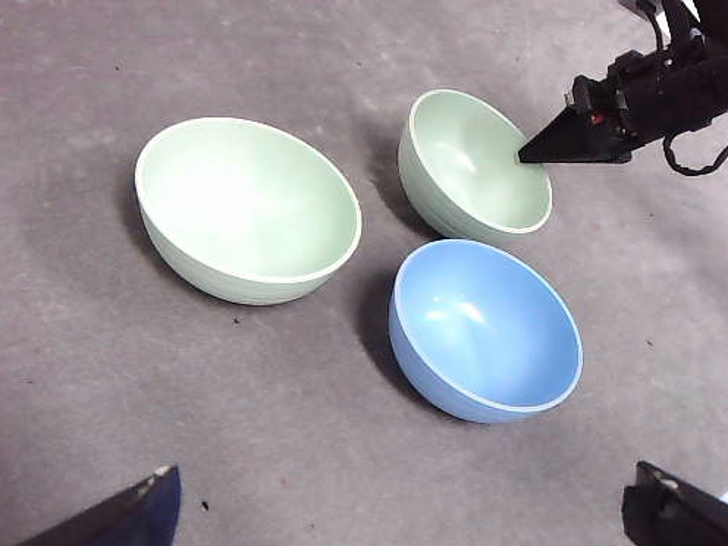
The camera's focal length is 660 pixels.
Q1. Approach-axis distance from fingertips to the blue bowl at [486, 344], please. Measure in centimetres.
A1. Approx. 34.5 centimetres

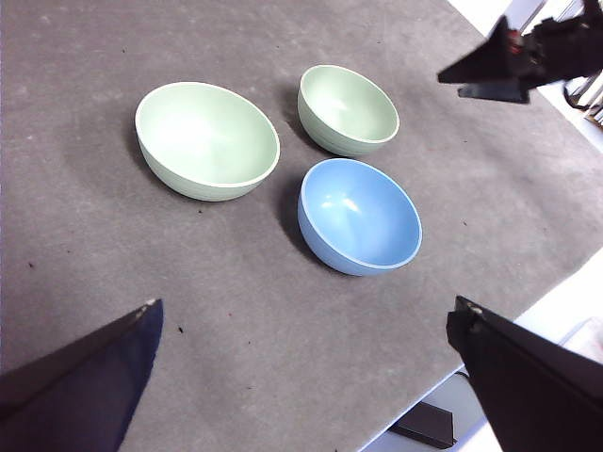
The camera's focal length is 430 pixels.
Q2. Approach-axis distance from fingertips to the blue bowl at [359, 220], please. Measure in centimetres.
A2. Approx. 34.9 centimetres

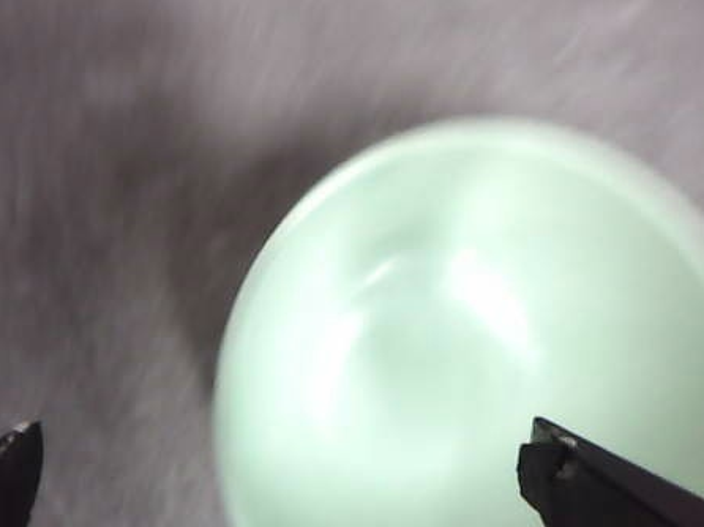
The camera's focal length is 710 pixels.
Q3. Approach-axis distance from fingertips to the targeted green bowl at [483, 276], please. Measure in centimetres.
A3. Approx. 8.8 centimetres

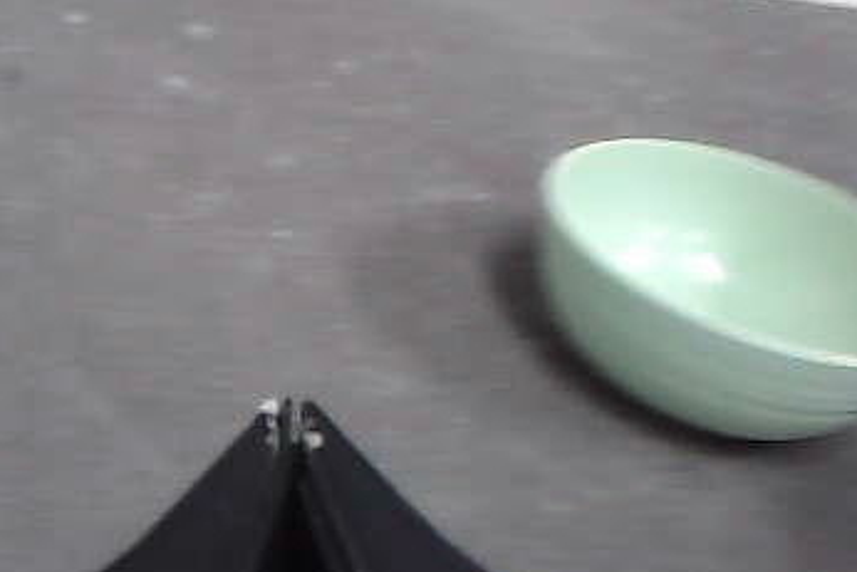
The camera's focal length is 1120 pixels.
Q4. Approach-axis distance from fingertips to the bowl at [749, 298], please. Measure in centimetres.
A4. Approx. 27.6 centimetres

